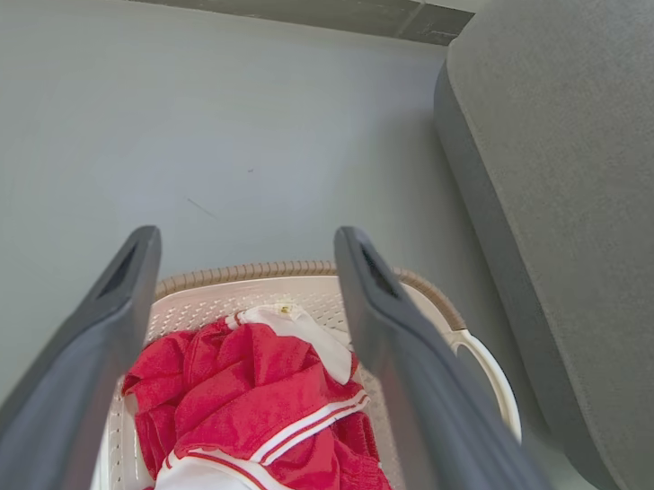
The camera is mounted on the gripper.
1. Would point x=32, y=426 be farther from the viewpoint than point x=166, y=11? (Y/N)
N
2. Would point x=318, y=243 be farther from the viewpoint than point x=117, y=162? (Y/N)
Y
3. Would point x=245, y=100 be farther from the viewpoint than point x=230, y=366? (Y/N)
Y
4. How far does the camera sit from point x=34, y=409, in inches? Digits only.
2.3
